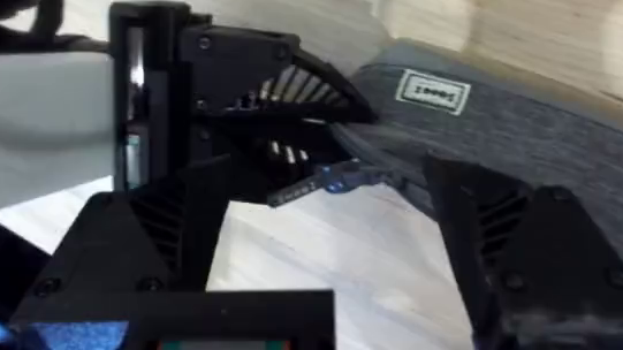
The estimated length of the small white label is four centimetres.
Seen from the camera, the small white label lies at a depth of twenty-three centimetres.
